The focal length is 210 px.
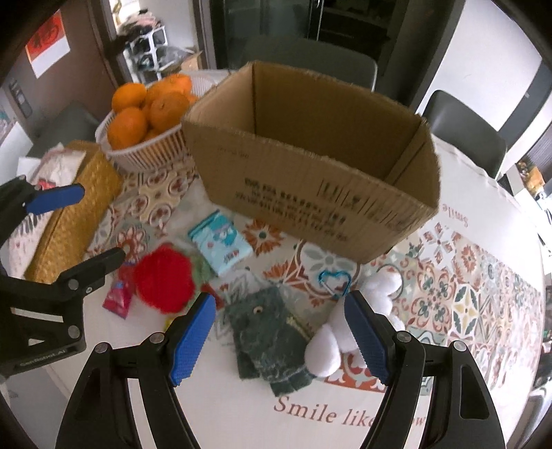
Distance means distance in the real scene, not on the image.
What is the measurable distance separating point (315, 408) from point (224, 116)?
0.368m

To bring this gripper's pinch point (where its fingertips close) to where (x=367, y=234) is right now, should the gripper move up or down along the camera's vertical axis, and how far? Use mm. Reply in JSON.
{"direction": "up", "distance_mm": 40}

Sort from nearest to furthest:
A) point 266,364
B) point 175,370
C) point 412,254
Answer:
point 175,370, point 266,364, point 412,254

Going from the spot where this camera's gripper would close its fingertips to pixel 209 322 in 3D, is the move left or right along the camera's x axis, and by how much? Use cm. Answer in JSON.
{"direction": "left", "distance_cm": 3.9}

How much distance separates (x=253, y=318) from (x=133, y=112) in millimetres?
329

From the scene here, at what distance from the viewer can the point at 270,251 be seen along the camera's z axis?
10.57 inches

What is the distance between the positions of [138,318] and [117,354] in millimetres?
212

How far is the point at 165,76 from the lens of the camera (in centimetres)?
110.5

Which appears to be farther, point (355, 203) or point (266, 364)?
point (266, 364)

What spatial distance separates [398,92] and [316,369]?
1.659 metres

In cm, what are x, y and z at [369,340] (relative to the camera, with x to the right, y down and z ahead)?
(3.9, 4.4, 7.8)

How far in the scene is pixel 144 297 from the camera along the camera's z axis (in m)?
0.186

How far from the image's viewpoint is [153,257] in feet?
0.649

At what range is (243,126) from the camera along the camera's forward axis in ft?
0.898

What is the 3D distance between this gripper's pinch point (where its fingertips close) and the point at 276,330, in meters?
0.098

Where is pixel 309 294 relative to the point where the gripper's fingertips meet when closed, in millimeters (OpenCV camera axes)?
(36, 33, 122)

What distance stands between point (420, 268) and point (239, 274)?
0.263 m

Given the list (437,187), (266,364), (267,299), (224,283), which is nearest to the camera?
(437,187)

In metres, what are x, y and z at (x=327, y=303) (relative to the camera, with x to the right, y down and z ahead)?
(0.060, 0.081, 0.247)

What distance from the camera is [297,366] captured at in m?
0.190

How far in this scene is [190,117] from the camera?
0.530 feet

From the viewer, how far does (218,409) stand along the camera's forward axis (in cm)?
19.0

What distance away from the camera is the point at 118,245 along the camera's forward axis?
261mm

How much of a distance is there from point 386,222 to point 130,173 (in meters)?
0.412

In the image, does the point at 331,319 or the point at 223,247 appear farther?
the point at 223,247

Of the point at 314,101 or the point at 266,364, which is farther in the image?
the point at 314,101

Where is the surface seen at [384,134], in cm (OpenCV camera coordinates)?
(13.5, -13.2, 22.6)
